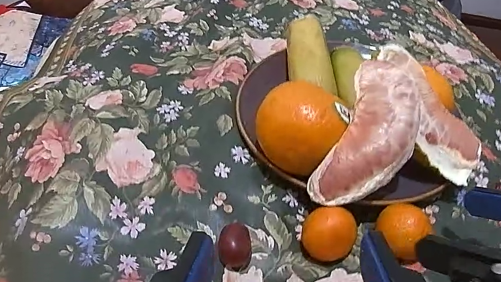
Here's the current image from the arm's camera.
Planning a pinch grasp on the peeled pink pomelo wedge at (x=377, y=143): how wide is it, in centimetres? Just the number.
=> 4.2
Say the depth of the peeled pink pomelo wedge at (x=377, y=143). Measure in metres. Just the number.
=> 0.196
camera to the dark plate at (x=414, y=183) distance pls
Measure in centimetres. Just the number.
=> 23.0
